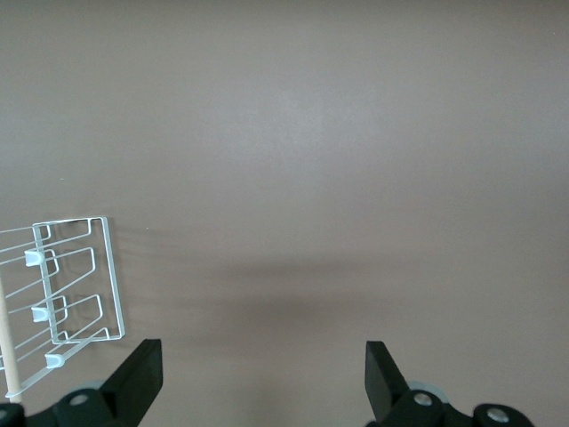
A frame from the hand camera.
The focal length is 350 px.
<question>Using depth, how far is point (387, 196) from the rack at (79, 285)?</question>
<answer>about 579 mm</answer>
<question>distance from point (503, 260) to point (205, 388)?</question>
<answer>about 586 mm</answer>
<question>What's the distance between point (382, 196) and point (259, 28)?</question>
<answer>about 349 mm</answer>
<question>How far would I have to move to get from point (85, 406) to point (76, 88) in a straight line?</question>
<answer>about 644 mm</answer>
